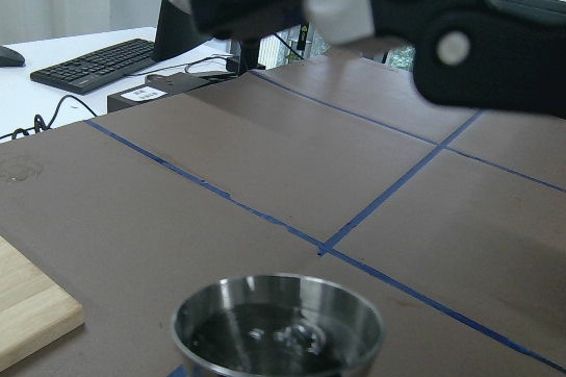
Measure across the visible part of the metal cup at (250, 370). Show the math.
True size: about 3.7 cm
Edges: (186, 370), (367, 370)
Apparent size = 367 - 186 = 181 px
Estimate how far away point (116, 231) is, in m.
0.485
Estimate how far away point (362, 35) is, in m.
0.088
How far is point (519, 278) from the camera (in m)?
0.508
